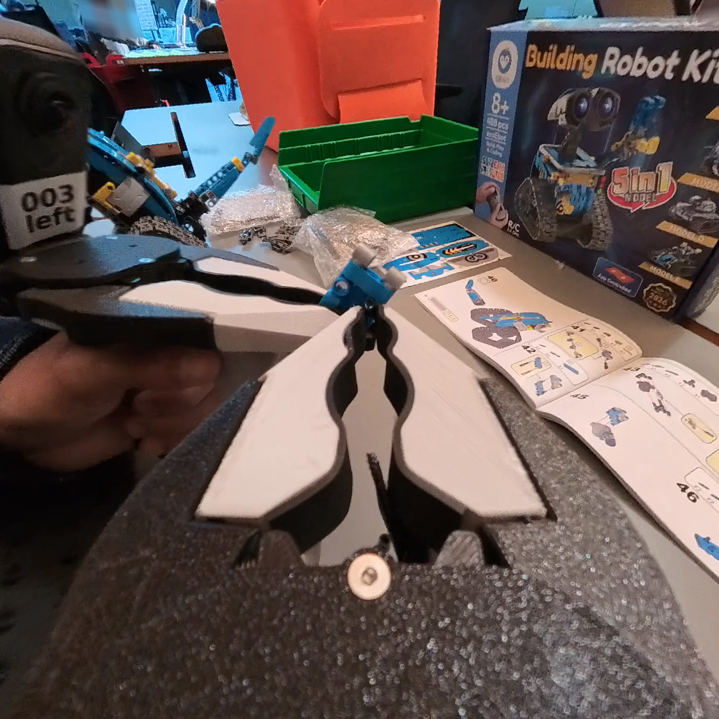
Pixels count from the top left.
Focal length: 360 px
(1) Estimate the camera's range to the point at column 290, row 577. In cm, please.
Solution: Close to 5.3 centimeters.
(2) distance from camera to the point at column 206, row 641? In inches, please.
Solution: About 1.9 inches.
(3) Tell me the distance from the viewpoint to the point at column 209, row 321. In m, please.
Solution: Roughly 0.139 meters.
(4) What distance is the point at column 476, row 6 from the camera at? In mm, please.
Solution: Close to 1007 millimeters.
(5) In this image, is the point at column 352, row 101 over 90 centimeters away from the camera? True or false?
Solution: false
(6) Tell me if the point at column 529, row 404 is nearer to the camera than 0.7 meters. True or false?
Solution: true
